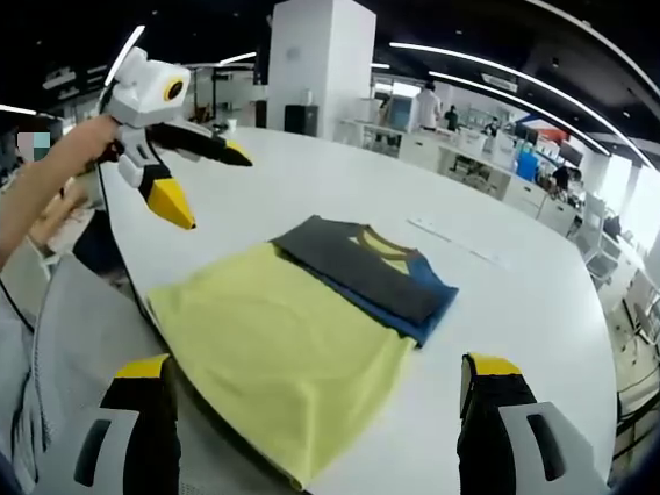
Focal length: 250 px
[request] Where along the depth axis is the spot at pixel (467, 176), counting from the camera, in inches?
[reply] 156.2
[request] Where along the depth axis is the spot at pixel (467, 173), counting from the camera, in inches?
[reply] 159.7
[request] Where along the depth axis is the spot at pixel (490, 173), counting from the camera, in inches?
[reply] 145.7
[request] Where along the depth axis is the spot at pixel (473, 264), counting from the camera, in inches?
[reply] 19.2
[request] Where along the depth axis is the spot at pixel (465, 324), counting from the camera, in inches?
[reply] 13.6
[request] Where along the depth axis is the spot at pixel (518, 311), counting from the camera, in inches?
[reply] 14.6
